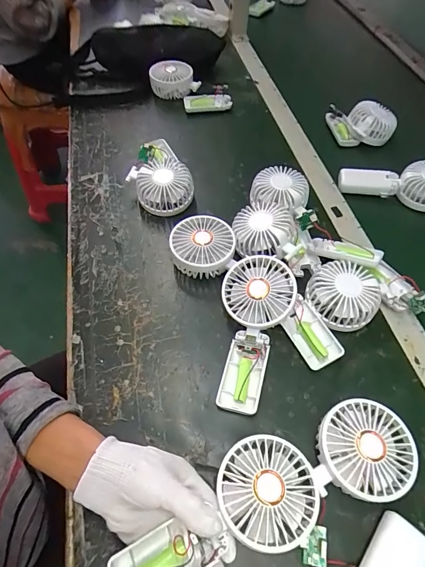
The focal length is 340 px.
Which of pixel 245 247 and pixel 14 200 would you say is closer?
pixel 245 247

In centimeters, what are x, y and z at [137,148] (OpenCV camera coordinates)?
(-14.0, -25.2, 64.2)

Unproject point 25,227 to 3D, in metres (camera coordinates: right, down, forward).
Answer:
(-0.898, -0.269, 1.655)

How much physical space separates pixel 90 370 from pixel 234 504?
214 mm

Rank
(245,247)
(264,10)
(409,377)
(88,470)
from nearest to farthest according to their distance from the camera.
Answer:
(88,470), (409,377), (245,247), (264,10)

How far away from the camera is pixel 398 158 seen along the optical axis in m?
0.686

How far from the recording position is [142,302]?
1.488 feet

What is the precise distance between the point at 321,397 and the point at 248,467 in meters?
0.130

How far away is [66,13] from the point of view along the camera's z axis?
1.005m

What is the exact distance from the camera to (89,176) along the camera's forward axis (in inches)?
23.54

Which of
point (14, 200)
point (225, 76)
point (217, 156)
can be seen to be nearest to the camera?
point (217, 156)

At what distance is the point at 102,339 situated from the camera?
0.425m

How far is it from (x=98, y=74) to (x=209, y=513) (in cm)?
88.7

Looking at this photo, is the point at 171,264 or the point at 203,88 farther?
the point at 203,88

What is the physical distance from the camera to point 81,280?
0.474 meters

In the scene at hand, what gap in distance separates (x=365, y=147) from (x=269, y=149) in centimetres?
18.8

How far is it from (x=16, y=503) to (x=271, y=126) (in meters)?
0.724

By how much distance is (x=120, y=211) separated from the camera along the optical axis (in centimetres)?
55.6

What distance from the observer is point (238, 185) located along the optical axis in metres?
0.582

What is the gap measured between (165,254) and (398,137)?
0.529m

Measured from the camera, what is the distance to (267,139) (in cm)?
71.4

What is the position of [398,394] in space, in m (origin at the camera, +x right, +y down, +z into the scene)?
(0.213, 0.127, 0.394)

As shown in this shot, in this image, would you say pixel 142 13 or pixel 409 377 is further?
pixel 142 13
